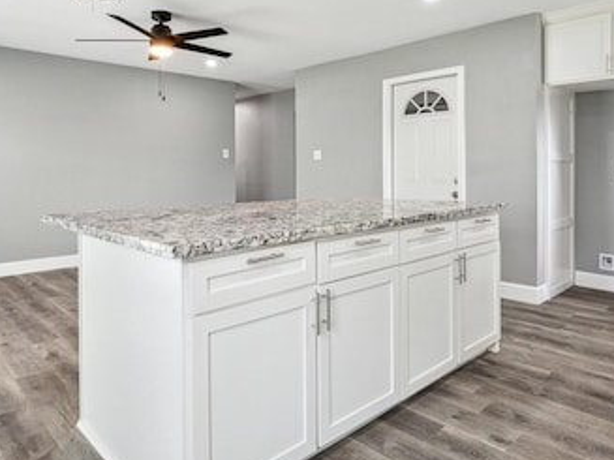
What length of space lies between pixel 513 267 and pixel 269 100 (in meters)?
5.36

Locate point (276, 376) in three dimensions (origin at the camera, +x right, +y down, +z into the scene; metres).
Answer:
(-0.11, 0.50, 1.75)

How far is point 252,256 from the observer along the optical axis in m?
1.60

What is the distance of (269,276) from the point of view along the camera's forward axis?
65.6 inches

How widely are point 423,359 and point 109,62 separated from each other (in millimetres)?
4965

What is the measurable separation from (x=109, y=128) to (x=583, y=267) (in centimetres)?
532

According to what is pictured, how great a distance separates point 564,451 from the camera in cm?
209

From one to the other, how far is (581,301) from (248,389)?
3508mm

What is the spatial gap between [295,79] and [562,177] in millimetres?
3427

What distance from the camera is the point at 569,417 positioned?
7.68 feet

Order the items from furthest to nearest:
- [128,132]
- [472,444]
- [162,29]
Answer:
[128,132], [162,29], [472,444]

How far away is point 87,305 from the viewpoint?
6.68 feet

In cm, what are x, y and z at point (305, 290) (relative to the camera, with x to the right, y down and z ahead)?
(-1, 21, 179)

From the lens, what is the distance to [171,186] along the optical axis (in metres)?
6.33

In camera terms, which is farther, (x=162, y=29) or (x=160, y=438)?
(x=162, y=29)

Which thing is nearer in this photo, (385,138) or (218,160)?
(385,138)

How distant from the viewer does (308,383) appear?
186cm

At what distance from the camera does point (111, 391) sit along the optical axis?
192 cm

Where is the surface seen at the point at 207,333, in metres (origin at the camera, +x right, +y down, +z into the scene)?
(-0.31, 0.31, 1.52)

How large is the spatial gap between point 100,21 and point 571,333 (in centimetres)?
440

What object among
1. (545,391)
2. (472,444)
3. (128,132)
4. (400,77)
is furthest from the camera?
(128,132)

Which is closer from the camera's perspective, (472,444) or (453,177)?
(472,444)

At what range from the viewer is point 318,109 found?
5713mm
